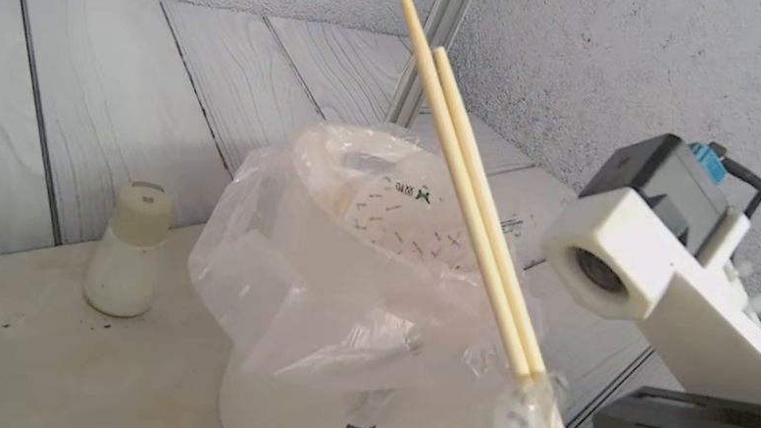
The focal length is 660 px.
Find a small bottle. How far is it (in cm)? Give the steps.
Pixel: (124, 260)
Edge pixels: (113, 316), (142, 182)
Size in the image = √((142 − 113)² + (316 − 182)²) = 137 px
Physical size ≈ 12.1 cm
Distance = focal length × physical size ÷ size in the image = 660 × 12.1 ÷ 137 = 58.3 cm
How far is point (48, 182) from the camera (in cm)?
62.4
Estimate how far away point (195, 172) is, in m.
0.75
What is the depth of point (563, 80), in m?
0.83
